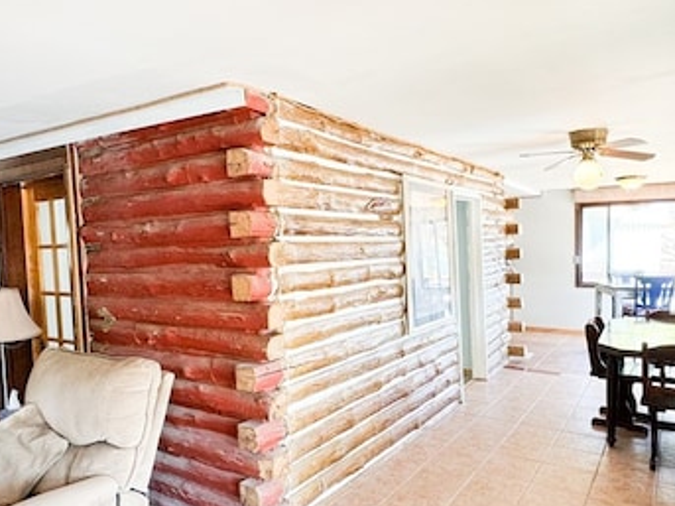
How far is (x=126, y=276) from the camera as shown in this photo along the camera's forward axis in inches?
134

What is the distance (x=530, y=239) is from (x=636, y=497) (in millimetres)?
6173

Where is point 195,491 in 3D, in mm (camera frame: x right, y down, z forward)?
(-822, 1391, 3092)

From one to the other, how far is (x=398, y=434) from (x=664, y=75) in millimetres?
2906

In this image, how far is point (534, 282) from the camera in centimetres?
892

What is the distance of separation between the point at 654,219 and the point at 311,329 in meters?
7.04

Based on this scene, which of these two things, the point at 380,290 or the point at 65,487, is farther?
the point at 380,290

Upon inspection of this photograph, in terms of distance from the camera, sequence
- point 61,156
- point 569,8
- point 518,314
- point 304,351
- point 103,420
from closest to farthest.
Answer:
1. point 569,8
2. point 103,420
3. point 304,351
4. point 61,156
5. point 518,314

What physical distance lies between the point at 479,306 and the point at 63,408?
4294 millimetres

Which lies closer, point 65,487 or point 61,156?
point 65,487

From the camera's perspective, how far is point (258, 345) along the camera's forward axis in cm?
281

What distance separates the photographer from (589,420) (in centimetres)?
456

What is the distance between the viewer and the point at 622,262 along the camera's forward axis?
27.2ft

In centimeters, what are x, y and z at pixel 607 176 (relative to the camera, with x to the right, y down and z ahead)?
(346, -97, 687)

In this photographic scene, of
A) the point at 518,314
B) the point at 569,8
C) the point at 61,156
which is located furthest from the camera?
the point at 518,314

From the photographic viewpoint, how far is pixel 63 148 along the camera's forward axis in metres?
3.70

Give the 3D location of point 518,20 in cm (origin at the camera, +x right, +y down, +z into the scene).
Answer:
(68, -86, 203)

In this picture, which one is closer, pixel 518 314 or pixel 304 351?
pixel 304 351

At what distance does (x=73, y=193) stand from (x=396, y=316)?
2.42m

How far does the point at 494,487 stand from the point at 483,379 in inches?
101

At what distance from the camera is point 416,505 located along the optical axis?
3.21 meters

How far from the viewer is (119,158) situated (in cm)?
341

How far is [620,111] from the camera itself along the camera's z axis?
3473 millimetres
